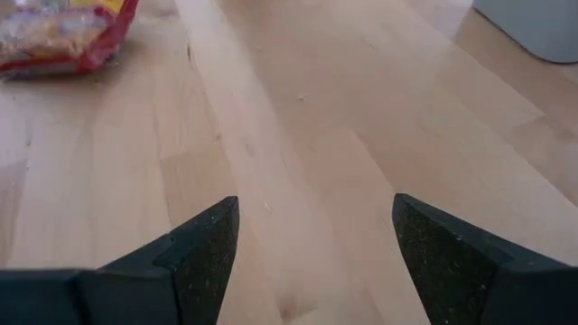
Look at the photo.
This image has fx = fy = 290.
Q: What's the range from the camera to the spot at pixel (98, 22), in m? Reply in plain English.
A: It's 0.259 m away.
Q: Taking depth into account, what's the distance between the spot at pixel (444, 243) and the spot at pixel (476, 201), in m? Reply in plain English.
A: approx 0.129 m
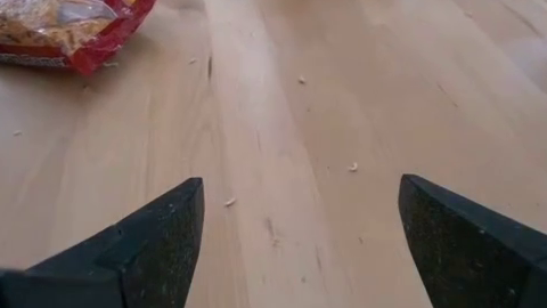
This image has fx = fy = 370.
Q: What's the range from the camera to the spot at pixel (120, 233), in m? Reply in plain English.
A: It's 0.071 m away.
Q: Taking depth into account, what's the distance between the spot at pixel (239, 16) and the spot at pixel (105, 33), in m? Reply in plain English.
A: approx 0.118 m
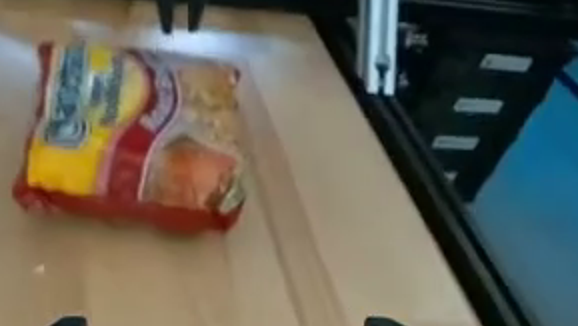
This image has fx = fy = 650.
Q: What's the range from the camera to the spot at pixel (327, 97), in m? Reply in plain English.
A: It's 0.452 m away.
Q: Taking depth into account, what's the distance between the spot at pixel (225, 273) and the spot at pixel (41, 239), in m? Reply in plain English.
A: approx 0.087 m
